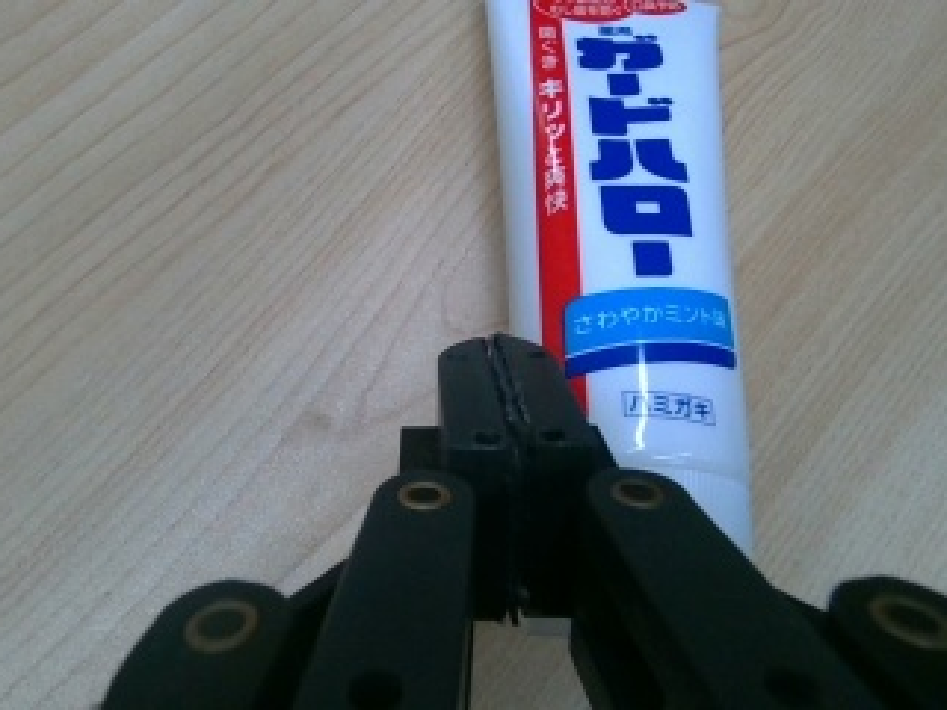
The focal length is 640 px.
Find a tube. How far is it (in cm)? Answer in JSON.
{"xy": [631, 223], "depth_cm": 11.7}
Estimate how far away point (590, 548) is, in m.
0.071
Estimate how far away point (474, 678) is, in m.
0.120
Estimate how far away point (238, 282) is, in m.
0.142
